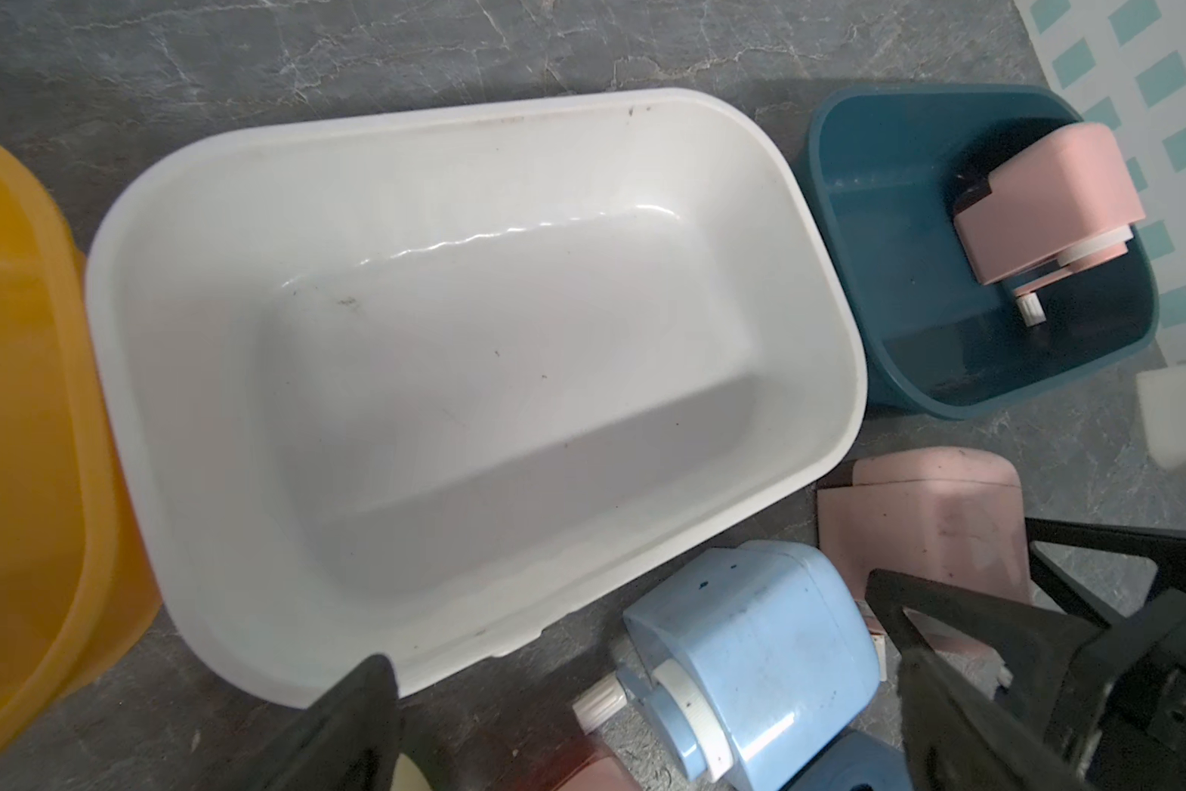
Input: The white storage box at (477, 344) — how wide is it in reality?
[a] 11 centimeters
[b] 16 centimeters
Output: b
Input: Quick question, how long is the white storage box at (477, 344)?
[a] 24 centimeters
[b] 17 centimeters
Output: a
